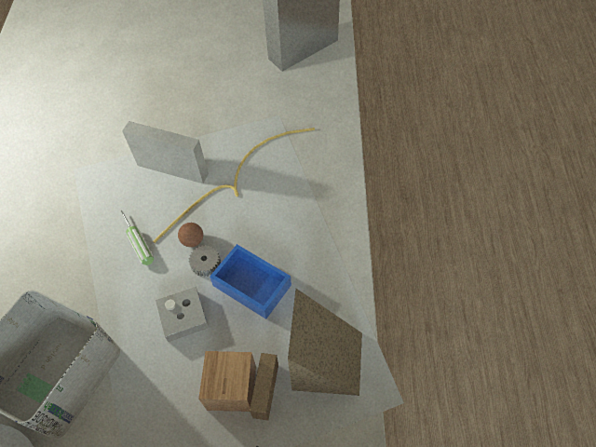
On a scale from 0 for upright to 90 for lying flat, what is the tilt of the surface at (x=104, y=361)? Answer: 0°.
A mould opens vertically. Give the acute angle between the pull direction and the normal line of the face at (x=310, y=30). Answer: 90°.
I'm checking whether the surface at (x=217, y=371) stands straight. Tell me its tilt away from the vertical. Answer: 90°.
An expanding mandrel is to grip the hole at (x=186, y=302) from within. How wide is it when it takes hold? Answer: 13 mm.
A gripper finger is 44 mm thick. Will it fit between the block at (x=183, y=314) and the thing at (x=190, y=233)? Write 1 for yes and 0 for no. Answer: 1
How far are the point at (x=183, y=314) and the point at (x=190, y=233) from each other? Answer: 139 mm.
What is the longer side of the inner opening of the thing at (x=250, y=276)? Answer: 97 mm.
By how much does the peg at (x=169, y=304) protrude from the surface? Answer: 6 mm.
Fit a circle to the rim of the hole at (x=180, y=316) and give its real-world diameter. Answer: 12 mm.
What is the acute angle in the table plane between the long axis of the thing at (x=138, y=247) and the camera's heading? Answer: 28°.
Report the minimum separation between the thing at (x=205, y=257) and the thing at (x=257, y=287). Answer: 11 mm.
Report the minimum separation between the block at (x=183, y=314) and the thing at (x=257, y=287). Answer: 26 mm.
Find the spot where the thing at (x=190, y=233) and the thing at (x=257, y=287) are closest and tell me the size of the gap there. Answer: 62 mm.
